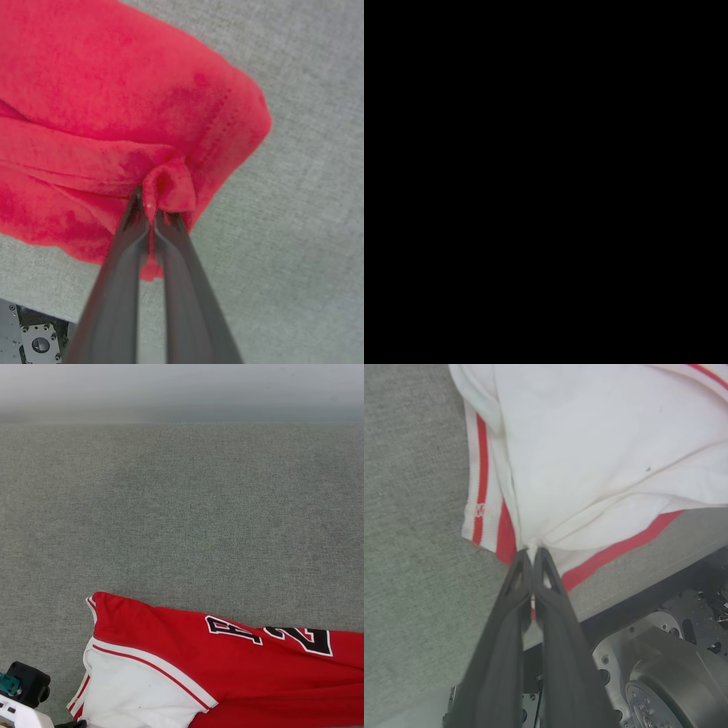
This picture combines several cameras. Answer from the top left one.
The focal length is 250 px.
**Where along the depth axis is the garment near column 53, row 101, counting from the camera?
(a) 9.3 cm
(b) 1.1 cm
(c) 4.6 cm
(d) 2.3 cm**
a

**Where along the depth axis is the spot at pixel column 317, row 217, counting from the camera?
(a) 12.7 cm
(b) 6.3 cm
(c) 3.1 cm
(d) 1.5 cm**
a

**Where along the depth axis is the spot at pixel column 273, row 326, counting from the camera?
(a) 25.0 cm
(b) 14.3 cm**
b

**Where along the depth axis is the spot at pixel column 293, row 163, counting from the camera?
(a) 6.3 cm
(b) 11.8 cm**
b

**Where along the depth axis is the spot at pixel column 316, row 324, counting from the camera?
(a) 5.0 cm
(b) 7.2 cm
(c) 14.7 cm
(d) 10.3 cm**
c

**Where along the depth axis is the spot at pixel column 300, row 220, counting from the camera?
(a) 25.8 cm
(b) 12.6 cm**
b

